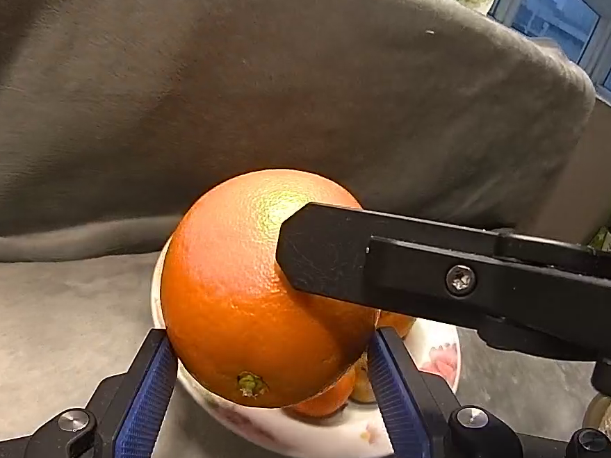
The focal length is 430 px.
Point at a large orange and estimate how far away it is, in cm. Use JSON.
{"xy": [260, 342], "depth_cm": 9.5}
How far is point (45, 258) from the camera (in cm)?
23.5
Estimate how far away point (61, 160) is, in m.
0.21
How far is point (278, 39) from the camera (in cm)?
20.5
